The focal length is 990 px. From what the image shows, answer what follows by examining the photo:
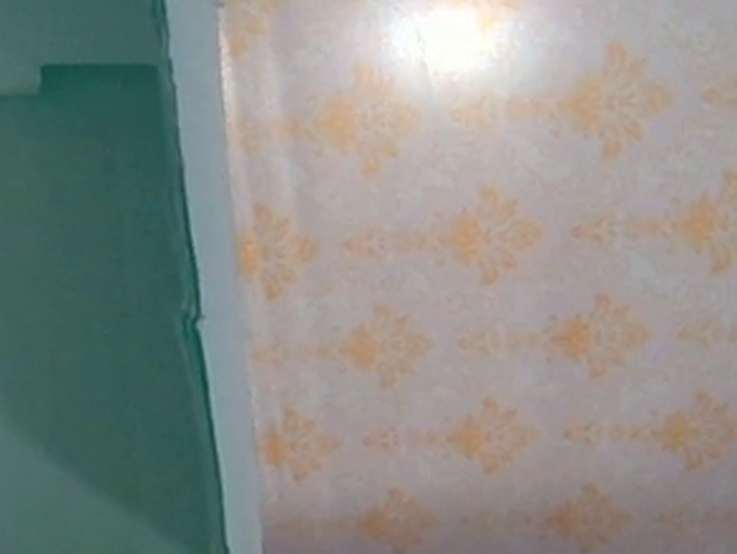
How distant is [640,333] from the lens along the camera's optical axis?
1.919ft

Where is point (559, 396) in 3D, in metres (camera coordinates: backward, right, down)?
(-0.609, 0.114, 0.073)

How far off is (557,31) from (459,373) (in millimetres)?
209

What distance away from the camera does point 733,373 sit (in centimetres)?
59.7

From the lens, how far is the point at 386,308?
58.0cm

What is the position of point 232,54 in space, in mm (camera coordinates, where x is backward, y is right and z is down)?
(-503, -70, -113)

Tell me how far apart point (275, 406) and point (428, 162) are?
18.8 cm

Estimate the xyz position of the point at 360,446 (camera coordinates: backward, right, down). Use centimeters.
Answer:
(-63.2, -0.6, 11.0)

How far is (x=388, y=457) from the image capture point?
0.636 m

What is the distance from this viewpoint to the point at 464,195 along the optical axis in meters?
0.543

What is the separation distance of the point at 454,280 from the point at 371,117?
0.109m

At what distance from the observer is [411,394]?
24.03 inches

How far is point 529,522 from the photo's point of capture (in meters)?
0.660

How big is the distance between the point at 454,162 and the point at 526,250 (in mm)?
68

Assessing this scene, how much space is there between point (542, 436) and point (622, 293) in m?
0.110

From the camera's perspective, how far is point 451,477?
0.643 metres

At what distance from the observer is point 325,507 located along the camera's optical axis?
0.659m
